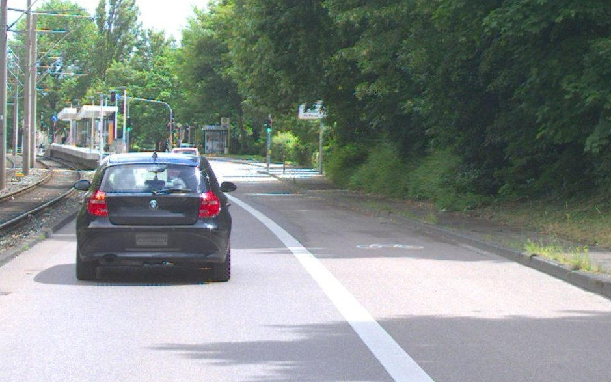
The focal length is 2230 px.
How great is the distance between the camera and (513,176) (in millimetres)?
48078

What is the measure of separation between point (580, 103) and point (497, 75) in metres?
9.40

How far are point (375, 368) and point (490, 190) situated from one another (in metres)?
32.2

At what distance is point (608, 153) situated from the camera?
4189 cm

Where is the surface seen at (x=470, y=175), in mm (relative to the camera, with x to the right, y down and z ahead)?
(3603, -334, 48843)

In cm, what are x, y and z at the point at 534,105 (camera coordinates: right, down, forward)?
(459, -172, 4475)

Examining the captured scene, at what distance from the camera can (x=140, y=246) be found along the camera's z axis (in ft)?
76.7

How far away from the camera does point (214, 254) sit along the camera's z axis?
23493mm

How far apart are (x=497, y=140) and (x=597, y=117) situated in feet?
25.1

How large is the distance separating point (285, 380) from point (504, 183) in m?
33.3

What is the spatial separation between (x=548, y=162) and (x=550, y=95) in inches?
258

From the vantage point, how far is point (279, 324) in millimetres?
19430

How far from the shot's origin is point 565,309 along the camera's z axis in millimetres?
21376

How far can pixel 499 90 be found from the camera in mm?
49100

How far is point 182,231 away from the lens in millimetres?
23481

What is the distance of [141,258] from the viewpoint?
23.5 m

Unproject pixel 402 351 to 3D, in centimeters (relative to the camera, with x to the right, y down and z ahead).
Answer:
(74, 121, 1693)

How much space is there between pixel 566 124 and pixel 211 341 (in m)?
22.8
